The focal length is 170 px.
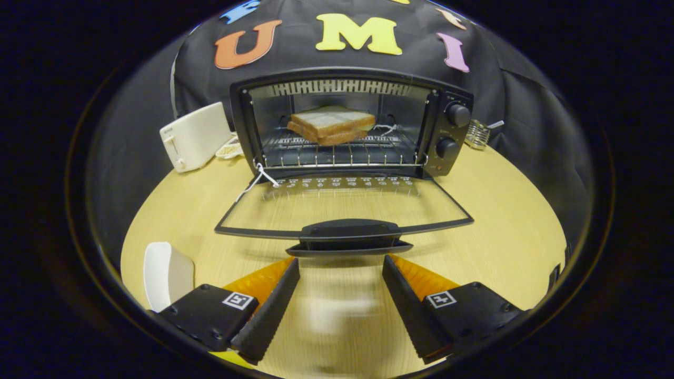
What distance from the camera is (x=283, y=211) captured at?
216 millimetres

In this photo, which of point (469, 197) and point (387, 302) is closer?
point (387, 302)

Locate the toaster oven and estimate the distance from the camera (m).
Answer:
(455, 132), 0.182 m

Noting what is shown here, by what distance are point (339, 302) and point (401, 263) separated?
69 mm

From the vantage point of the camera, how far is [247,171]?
0.296 metres

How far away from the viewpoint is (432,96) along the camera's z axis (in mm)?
152

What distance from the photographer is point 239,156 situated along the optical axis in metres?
0.349

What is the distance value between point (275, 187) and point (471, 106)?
319mm

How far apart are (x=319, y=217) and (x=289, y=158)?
124 mm

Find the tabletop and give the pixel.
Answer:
(337, 316)

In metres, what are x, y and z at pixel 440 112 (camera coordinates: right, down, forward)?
(0.123, -0.119, 0.163)

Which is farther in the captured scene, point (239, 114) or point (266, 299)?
point (239, 114)

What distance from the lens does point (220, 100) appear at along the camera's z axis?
46.0 centimetres

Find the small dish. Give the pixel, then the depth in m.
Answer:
[230, 149], 0.353 m

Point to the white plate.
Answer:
[166,273]

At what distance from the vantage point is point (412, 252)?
170 millimetres

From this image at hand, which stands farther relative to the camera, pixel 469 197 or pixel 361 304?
pixel 469 197

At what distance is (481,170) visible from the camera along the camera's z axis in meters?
0.301

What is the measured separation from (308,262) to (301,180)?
0.505 feet

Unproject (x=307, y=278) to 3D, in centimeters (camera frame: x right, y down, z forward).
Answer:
(-3.3, 9.1, 14.7)

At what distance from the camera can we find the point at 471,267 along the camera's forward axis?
0.469ft
